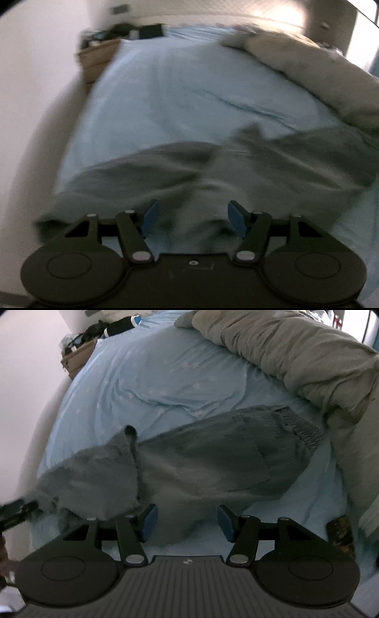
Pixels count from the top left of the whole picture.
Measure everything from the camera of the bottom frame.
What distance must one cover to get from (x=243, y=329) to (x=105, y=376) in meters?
0.630

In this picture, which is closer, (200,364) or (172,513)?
(172,513)

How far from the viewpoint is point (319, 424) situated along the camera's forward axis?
37.5 cm

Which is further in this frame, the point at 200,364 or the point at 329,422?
the point at 200,364

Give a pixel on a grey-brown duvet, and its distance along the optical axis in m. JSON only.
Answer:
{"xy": [296, 350], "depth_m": 0.310}

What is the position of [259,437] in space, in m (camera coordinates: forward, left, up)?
(0.312, -0.138, 0.055)

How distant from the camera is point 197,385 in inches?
20.54

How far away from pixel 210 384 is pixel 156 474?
0.340 metres

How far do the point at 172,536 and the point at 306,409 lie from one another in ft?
1.593

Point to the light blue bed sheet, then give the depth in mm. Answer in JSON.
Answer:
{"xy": [166, 369], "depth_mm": 600}

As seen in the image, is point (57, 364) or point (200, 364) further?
point (57, 364)

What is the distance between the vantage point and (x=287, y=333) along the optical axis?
31.7cm

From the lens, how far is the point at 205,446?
0.349 metres

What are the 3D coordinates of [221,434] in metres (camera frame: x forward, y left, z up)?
(0.338, -0.069, 0.064)

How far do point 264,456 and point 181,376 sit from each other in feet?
1.383

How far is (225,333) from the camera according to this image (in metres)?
0.489

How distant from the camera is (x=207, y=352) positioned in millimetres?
601

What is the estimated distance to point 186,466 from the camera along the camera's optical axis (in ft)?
1.192

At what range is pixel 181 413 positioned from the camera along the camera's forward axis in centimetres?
48.3
